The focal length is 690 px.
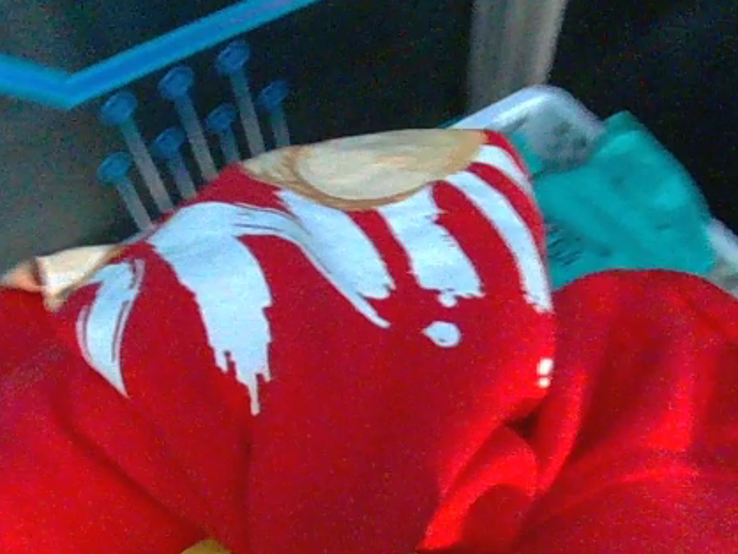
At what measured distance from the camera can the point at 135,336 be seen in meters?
0.092

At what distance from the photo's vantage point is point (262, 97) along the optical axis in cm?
44.6

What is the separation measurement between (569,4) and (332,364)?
0.428m

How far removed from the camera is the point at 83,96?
378mm

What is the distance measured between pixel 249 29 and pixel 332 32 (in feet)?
0.190

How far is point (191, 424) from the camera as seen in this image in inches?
3.40

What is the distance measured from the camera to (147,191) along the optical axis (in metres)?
0.454

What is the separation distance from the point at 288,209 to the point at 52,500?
0.183 ft

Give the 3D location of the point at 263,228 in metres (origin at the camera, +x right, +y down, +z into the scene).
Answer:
(-0.016, -0.007, 0.104)

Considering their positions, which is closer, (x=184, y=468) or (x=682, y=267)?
(x=184, y=468)

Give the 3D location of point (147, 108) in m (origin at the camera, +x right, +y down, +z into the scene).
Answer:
(-0.132, -0.100, 0.406)

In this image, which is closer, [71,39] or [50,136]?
[71,39]

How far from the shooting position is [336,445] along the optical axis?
8.3cm

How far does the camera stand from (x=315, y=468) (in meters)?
0.081

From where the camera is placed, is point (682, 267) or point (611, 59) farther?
point (611, 59)

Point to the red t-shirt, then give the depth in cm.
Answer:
[311,403], 8.7 cm

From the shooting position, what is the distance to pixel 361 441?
0.084 metres

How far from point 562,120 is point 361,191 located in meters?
0.354
